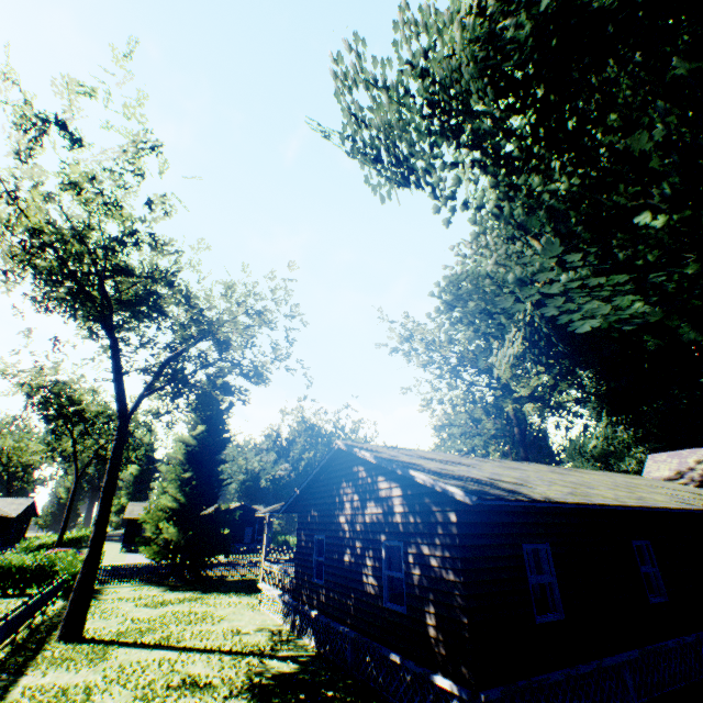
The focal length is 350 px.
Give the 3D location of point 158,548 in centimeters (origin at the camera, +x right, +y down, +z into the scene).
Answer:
(-1351, 1382, 2464)

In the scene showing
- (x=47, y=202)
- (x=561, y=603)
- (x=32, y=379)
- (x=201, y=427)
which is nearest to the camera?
(x=561, y=603)

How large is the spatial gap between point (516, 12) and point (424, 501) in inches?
455

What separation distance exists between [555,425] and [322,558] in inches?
928

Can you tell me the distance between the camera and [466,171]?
1091 centimetres

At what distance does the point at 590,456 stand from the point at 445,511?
77.8m

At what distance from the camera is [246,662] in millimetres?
11016

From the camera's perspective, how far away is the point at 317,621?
12.7 meters

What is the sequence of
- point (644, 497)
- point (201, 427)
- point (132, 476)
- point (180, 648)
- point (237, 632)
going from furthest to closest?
point (132, 476) → point (201, 427) → point (237, 632) → point (180, 648) → point (644, 497)

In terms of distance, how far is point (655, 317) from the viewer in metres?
10.0

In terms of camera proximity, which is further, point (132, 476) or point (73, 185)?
point (132, 476)

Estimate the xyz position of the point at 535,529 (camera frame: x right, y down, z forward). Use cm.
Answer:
(476, 462, 909)

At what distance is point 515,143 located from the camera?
344 inches

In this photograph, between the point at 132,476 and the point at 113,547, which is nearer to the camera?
the point at 113,547

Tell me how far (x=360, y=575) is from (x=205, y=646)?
6.71 metres

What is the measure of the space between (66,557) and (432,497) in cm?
2719

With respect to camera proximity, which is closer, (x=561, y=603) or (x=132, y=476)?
(x=561, y=603)

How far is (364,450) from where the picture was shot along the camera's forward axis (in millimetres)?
11125

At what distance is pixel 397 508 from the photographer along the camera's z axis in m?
9.99

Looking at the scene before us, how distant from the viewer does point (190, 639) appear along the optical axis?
519 inches

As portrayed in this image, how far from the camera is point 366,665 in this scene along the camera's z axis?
1086cm

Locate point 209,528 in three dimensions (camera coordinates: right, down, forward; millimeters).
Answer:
(-10332, 12885, 25531)

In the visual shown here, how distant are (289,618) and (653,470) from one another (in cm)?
4211
